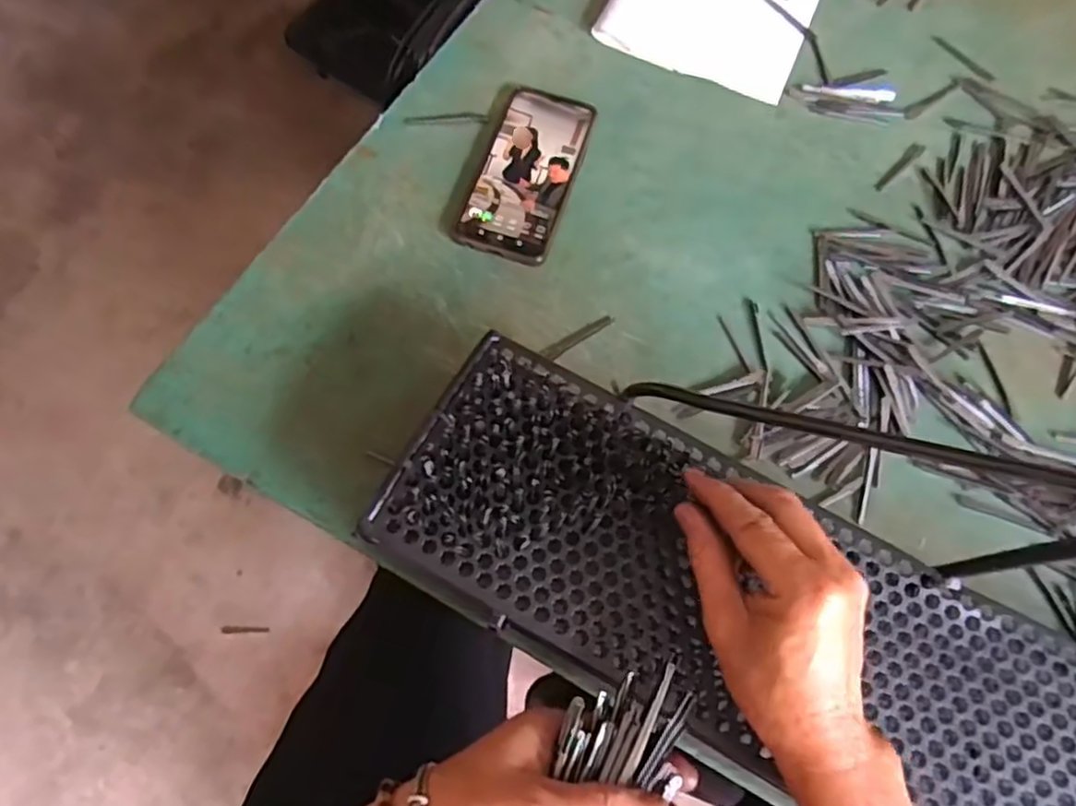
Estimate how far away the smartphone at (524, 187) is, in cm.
53.9
